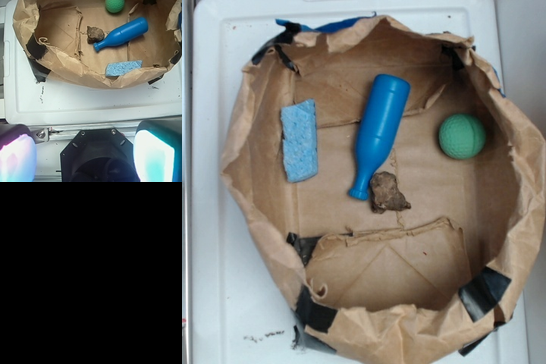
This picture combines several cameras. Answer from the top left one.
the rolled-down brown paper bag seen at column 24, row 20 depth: 20.4 cm
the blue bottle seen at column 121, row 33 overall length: 11.3 cm
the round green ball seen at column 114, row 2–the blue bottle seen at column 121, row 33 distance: 6.7 cm
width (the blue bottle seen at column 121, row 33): 3.2 cm
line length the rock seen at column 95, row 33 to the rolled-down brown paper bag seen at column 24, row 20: 12.9 cm
